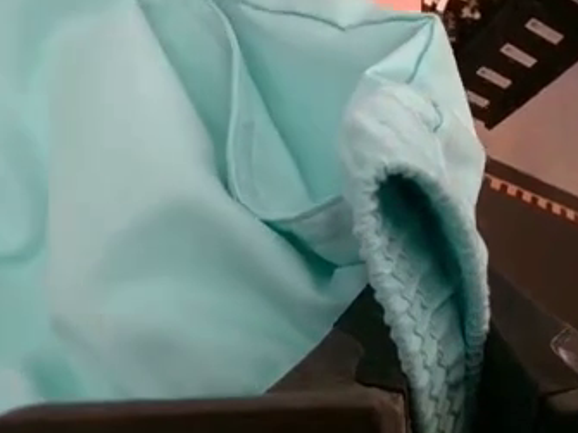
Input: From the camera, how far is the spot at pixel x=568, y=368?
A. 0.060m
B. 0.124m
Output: A.
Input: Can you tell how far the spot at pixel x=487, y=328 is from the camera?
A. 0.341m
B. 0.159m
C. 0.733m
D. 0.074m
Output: D.
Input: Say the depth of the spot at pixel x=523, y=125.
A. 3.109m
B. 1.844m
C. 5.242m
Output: B.
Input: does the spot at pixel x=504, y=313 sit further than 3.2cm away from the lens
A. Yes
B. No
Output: A.
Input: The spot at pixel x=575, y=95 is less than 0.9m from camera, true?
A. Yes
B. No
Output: B.
